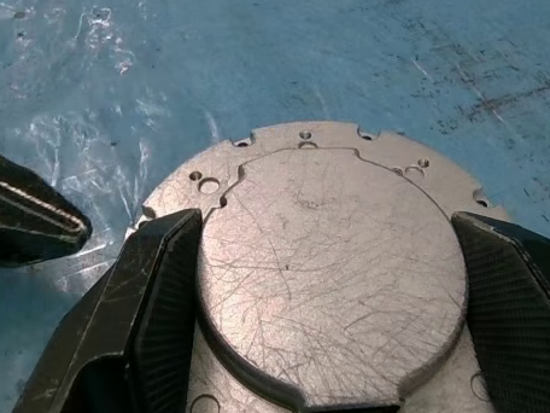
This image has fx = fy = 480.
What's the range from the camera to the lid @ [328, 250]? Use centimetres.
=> I'd say 9.4 cm.
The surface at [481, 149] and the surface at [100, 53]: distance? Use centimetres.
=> Roughly 16.3 cm.
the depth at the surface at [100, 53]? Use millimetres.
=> Roughly 201 mm.
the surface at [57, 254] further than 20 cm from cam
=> No
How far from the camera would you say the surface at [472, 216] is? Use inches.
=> About 3.9 in.
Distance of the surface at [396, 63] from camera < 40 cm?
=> Yes
